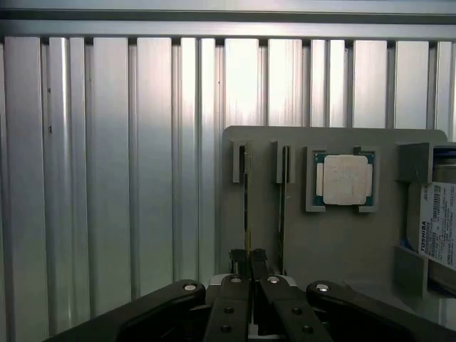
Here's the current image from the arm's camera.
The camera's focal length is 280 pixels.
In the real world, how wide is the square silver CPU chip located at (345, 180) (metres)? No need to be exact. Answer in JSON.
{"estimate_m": 0.04}

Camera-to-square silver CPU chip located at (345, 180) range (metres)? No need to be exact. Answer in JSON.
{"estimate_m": 0.24}

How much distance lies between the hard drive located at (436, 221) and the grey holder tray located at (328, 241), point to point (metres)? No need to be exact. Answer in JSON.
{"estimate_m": 0.08}

